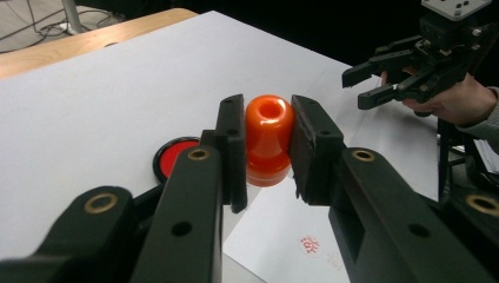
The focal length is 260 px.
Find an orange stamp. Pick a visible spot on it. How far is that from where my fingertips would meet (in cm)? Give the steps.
Where the fingertips would meet: at (260, 130), depth: about 10.8 cm
Orange stamp: at (267, 140), depth: about 10.3 cm
Forward = object depth - fingertip depth = 10.3 - 10.8 = -0.5 cm
Right of the fingertips: about 0.3 cm
Down from the fingertips: about 0.4 cm
Distance = sqrt(forward^2 + right^2 + down^2) = sqrt((-0.5)^2 + 0.3^2 + 0.4^2) = 0.7 cm
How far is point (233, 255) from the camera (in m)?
0.202
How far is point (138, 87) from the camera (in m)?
0.333
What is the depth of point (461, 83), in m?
0.302
